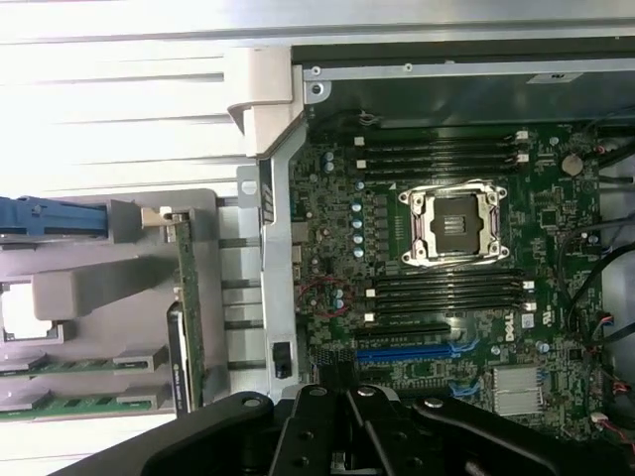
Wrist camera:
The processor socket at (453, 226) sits 14.2in from the camera.
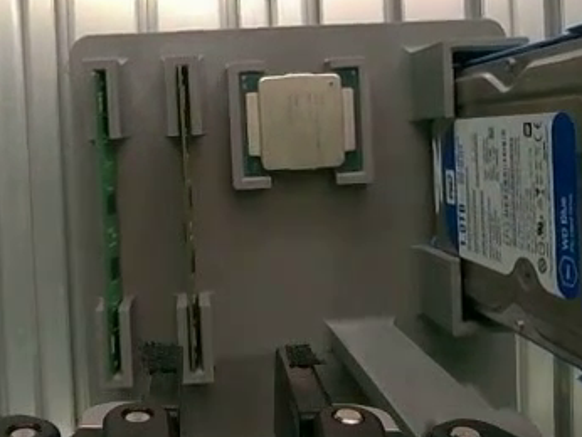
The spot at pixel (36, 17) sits 11.7in from the camera.
